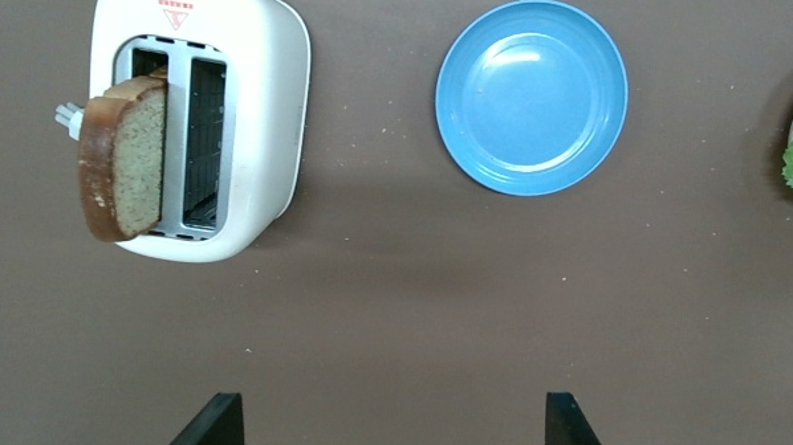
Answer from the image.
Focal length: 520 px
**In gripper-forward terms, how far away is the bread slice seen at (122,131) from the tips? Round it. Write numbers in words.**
Sixteen centimetres

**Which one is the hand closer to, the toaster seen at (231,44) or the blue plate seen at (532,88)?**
The toaster

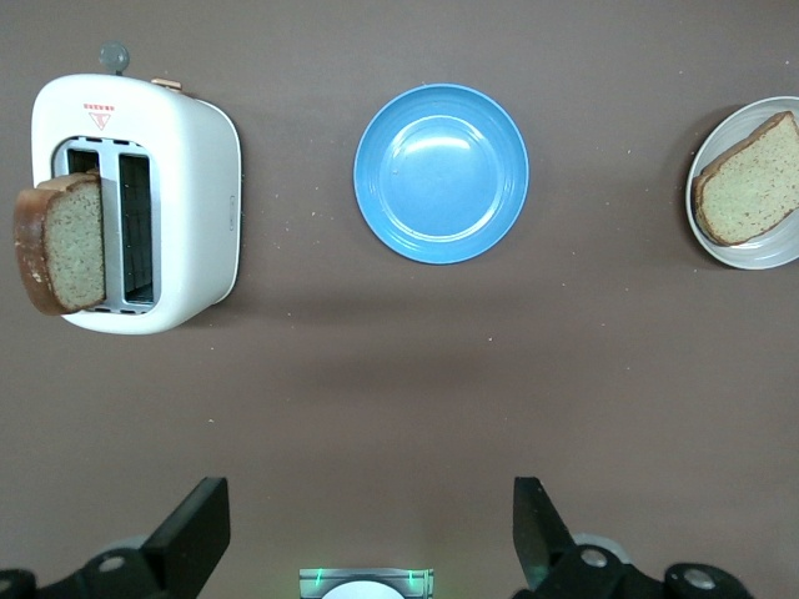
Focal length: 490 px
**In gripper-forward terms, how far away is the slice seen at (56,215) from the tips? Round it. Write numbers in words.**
Twenty centimetres

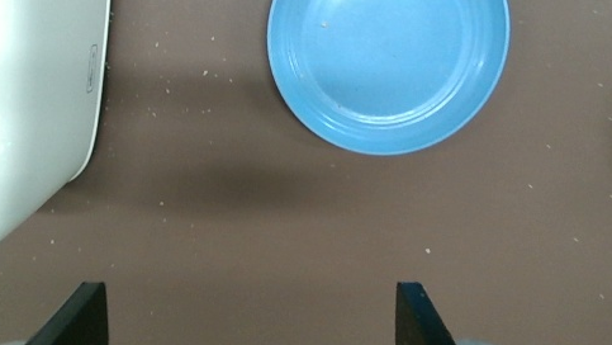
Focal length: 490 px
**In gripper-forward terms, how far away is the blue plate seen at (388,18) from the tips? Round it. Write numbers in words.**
Twenty-six centimetres

